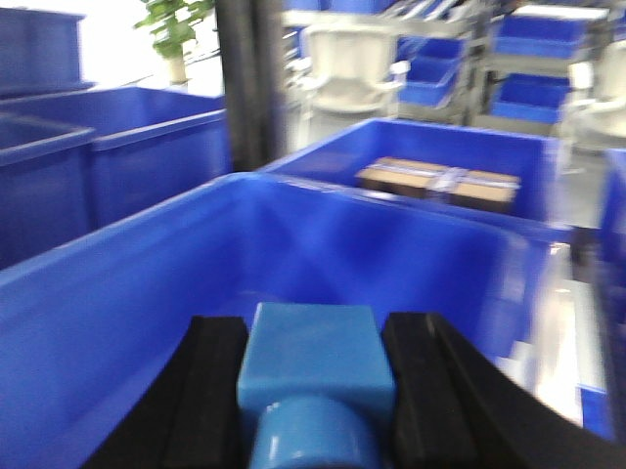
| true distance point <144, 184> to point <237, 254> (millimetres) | 296 |
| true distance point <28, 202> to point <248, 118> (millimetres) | 351 |
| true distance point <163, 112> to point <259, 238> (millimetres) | 705 |
